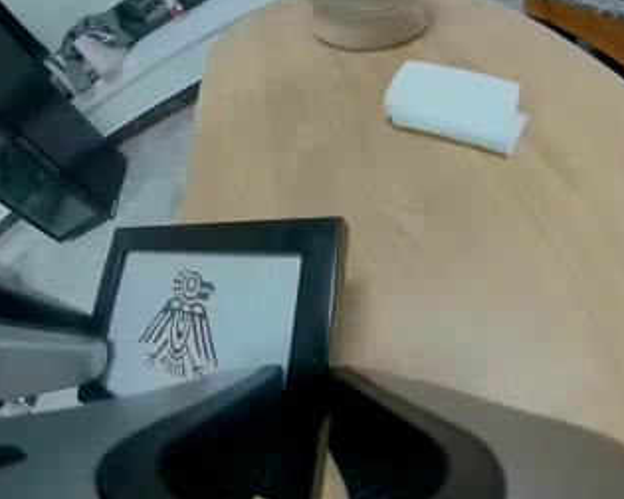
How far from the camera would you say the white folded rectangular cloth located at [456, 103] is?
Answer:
about 21.0 centimetres
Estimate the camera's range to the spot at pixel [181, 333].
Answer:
about 13.7 centimetres
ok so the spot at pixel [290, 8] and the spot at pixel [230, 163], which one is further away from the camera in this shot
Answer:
the spot at pixel [290, 8]
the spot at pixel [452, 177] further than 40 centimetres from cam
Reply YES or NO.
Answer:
NO
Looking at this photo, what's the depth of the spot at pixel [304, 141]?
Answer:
about 29.0 centimetres
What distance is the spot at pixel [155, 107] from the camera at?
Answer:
about 134.2 centimetres
